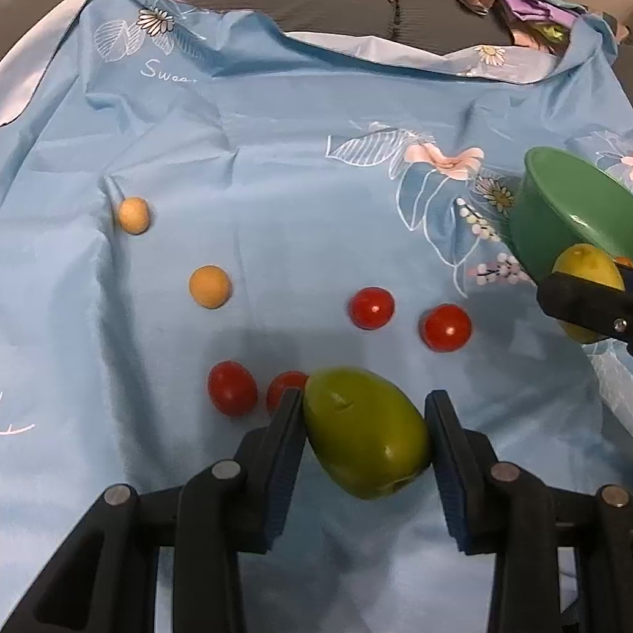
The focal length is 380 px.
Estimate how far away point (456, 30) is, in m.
0.547
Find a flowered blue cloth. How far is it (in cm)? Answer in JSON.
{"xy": [68, 304], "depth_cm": 16.9}
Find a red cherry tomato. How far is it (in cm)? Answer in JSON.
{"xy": [232, 387], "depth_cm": 17.6}
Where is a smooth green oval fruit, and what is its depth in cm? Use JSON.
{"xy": [367, 434], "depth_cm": 9.4}
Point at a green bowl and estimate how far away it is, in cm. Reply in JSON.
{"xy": [558, 213], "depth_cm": 25.2}
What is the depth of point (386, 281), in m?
0.270
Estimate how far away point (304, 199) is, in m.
0.300
